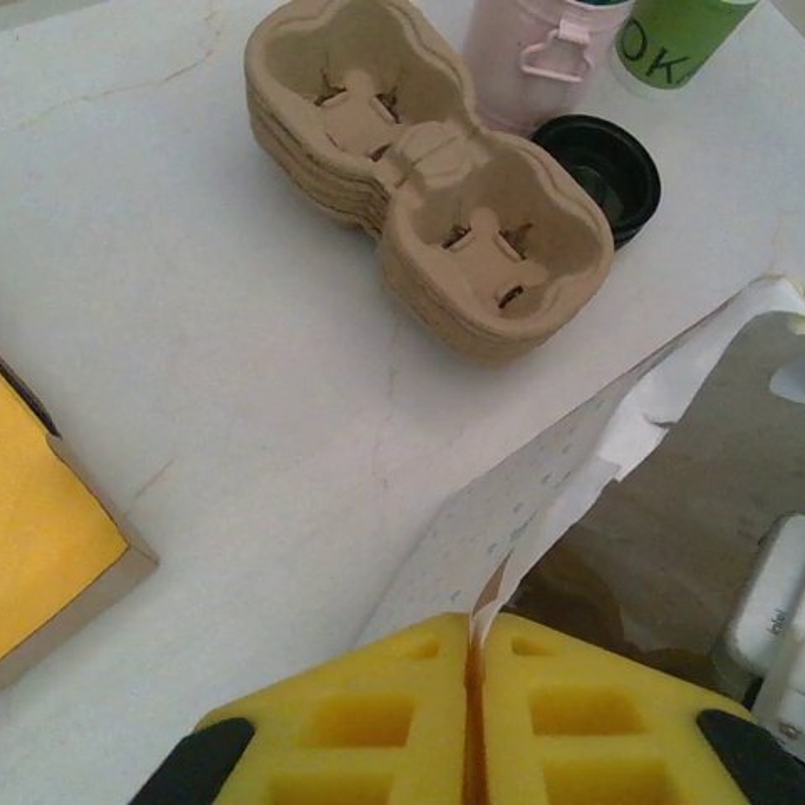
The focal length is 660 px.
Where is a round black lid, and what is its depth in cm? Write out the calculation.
Position in the image: (606, 168)
Opposite edges: (567, 116), (647, 220)
Size in the image = √((647 - 567)² + (220 - 116)²) = 131 px
Actual size ≈ 8.5 cm
Distance = focal length · actual size / size in the image = 660 · 8.5 / 131 = 42.8 cm
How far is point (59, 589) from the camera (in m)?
0.279
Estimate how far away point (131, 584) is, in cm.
29.7
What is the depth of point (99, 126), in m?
0.383
